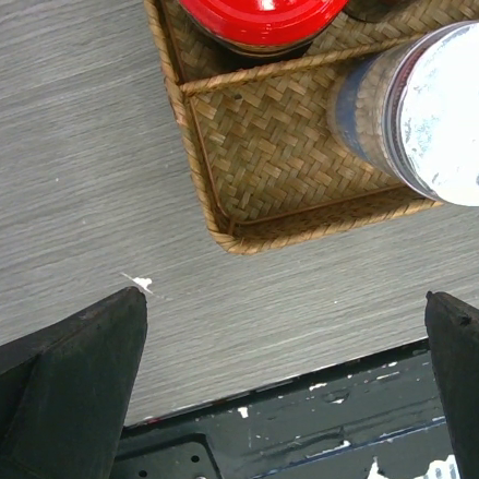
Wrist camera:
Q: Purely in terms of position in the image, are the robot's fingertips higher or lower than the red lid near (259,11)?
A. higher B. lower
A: B
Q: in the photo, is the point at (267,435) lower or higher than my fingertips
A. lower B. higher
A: A
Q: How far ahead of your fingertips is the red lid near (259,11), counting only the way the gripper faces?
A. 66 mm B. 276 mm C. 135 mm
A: A
